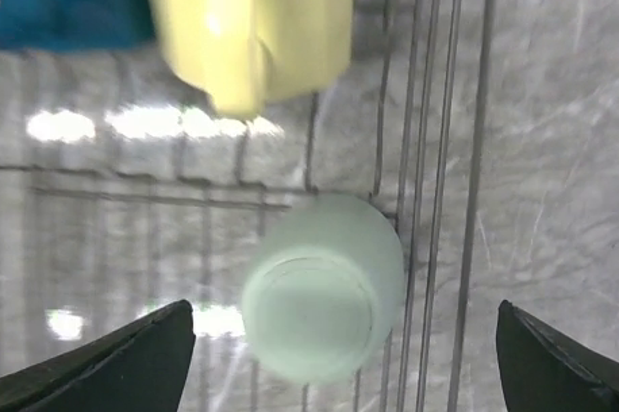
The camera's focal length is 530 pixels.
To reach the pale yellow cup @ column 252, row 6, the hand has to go left.
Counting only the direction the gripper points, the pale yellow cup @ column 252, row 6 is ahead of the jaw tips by three inches.
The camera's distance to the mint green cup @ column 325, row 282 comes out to seven inches.
